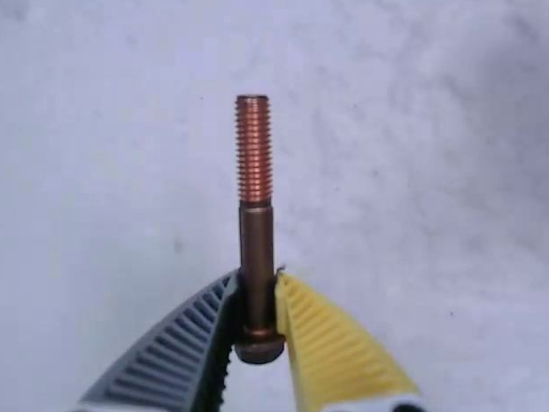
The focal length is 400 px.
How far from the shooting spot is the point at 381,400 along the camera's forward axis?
0.236 ft

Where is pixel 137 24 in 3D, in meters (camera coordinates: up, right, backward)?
(0.093, -0.070, -0.207)

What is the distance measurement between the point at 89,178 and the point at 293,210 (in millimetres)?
122

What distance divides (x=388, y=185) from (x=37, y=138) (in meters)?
0.201

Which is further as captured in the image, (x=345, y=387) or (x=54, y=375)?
(x=54, y=375)

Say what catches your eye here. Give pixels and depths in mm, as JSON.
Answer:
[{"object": "copper bolt", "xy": [253, 199], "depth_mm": 108}]

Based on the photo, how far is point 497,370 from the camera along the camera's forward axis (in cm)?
22.1

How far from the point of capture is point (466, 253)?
0.680ft

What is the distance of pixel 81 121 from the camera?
227 millimetres

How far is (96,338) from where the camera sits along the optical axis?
26.8cm

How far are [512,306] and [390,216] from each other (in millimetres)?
79

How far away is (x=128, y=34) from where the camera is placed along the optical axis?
20.9 cm

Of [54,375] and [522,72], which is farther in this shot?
[54,375]

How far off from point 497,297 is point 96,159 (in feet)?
0.763

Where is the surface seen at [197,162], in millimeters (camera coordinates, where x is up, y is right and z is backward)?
(24, -42, -221)

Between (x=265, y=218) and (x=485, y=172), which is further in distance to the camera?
(x=485, y=172)

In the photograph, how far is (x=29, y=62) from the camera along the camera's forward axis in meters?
0.223

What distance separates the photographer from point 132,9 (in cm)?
20.5
